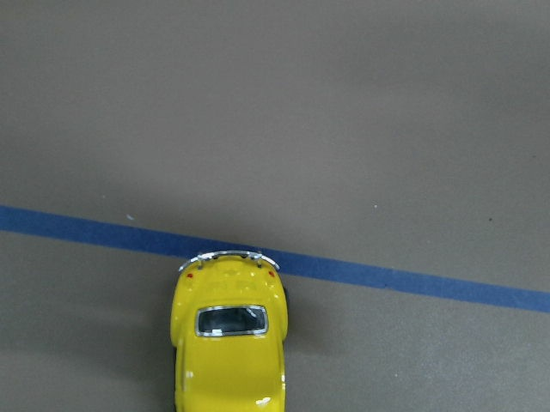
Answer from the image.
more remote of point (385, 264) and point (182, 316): Point (385, 264).
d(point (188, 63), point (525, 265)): 0.183 metres.
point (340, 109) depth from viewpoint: 0.180 metres.
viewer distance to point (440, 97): 0.186 metres.
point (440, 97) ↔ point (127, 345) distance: 0.178 metres.
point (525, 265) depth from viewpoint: 0.189 metres.
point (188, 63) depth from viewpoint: 0.171 metres.
